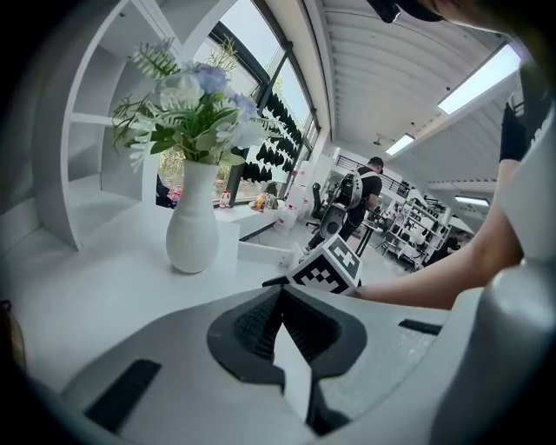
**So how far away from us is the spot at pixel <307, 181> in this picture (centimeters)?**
238 cm.

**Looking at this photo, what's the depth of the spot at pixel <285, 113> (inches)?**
68 in.

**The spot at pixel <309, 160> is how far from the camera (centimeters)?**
354 cm.

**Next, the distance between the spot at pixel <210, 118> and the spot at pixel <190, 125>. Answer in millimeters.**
21 mm.

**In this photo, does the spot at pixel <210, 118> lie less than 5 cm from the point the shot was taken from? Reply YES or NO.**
NO.

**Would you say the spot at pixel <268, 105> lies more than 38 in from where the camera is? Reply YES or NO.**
YES.

